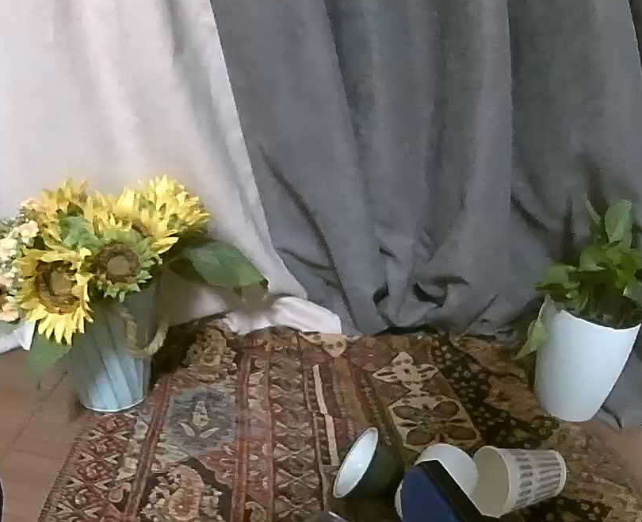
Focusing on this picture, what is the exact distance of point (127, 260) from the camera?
43.6 cm

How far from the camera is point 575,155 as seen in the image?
0.56 meters

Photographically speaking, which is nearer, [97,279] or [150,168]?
[97,279]

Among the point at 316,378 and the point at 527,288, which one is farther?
the point at 527,288

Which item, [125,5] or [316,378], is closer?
[125,5]

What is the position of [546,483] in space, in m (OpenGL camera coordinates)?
(0.237, -0.204, -0.412)

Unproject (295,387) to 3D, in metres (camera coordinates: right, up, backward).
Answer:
(-0.031, -0.164, -0.621)

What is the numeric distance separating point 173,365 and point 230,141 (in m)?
0.32

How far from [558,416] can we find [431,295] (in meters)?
0.25

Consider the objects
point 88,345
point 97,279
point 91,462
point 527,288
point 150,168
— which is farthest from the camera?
point 527,288

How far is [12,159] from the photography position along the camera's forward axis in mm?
527

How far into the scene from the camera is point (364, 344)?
68.5 cm

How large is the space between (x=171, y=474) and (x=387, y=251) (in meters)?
0.38

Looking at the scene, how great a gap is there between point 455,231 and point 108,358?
43.9 centimetres

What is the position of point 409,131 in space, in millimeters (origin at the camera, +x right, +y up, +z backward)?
(114, 160, -585)

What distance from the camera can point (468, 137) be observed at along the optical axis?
0.54 meters

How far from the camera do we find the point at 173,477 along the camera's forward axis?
0.44 meters

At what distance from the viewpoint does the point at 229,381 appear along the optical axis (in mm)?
621

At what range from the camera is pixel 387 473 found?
1.385 feet

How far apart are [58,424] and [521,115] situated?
71.7 centimetres

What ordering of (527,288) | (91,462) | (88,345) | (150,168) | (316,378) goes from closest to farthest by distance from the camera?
1. (91,462)
2. (88,345)
3. (150,168)
4. (316,378)
5. (527,288)

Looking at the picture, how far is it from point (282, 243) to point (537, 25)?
47.8 centimetres

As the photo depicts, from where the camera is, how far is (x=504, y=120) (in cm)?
52.8
